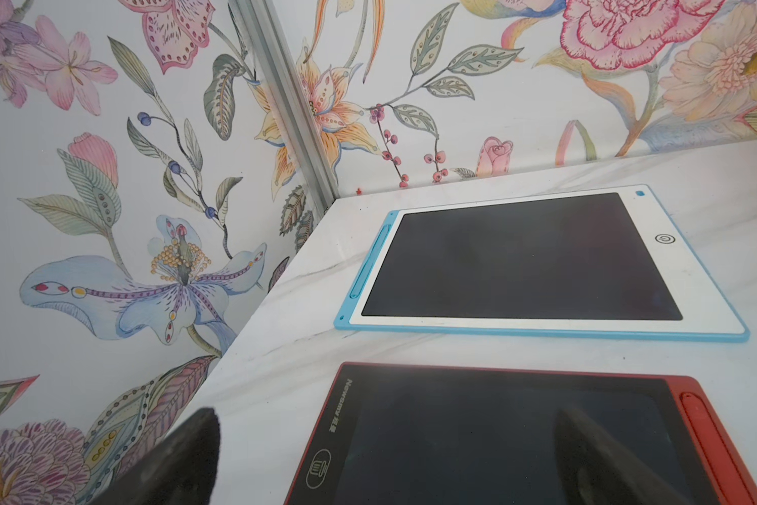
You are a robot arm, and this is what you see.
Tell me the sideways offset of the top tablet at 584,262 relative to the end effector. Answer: Right: 6.3 inches.
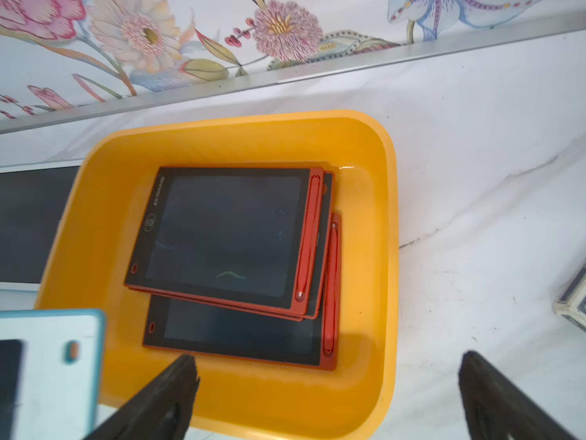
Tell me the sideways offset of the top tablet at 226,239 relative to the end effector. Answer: Left: 4.2 inches.
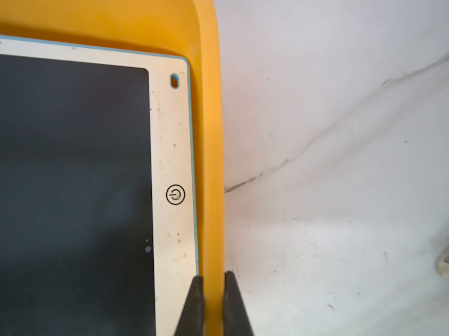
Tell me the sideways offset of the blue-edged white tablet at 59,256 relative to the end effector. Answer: Left: 3.2 inches.
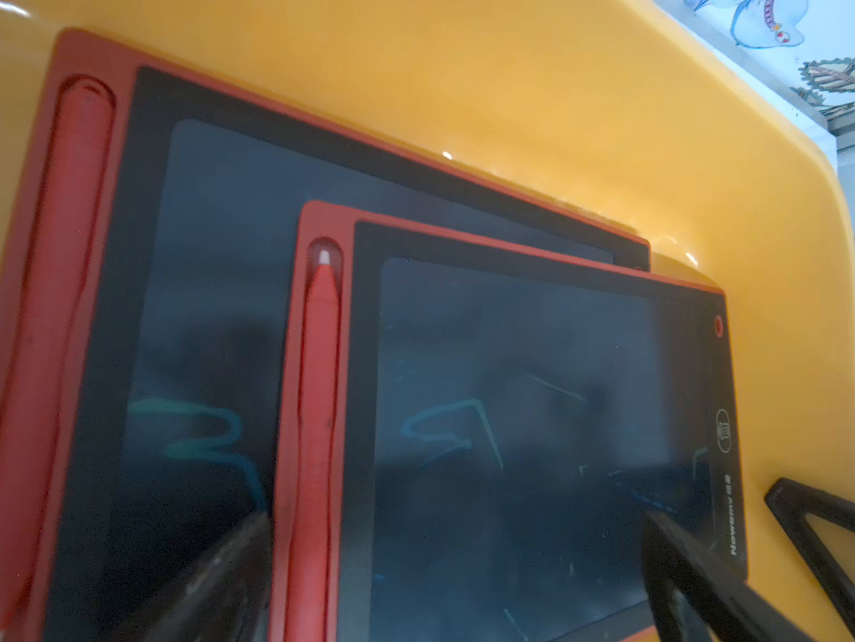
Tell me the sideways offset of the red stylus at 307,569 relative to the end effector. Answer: Left: 1.6 inches.
